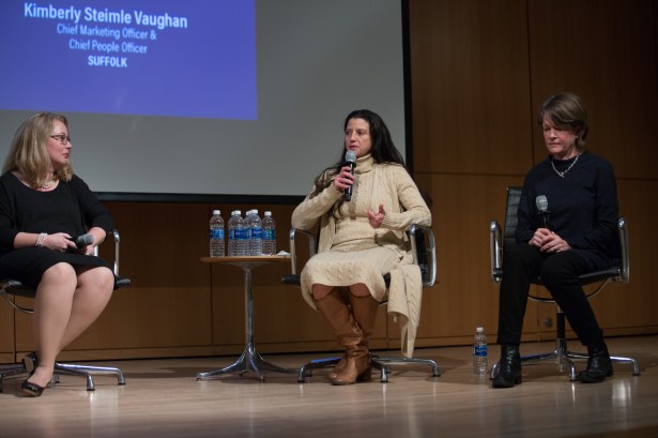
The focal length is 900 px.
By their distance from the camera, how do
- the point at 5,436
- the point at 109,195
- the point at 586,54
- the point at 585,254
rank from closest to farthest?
the point at 5,436 → the point at 585,254 → the point at 109,195 → the point at 586,54

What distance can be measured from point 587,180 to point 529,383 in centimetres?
89

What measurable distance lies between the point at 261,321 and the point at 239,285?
0.87 feet

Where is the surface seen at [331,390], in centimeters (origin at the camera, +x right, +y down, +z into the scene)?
(1, 68, 360)

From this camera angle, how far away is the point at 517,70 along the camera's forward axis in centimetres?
612

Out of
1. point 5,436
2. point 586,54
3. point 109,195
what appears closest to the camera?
point 5,436

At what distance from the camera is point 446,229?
5871 millimetres

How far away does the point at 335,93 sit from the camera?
5.32 m

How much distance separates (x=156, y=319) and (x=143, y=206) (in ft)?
2.20

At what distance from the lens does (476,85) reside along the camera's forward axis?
19.7 feet

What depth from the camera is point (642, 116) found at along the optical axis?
6504 mm

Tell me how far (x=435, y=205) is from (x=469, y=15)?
4.23 feet

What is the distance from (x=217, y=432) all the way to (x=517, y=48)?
4.26 m

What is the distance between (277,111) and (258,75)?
0.23 m

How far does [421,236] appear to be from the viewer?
13.8ft

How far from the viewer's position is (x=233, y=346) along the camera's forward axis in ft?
17.9

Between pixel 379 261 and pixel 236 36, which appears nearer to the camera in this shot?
pixel 379 261

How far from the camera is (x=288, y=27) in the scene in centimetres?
521

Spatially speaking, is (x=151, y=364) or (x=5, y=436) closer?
(x=5, y=436)

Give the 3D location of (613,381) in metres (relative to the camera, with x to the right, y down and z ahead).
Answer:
(1.14, 0.65, 3.62)

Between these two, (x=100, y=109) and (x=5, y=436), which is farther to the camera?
(x=100, y=109)

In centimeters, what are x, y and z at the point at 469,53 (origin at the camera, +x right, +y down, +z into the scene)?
(93, -110, 598)

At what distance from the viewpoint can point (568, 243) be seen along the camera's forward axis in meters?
3.73
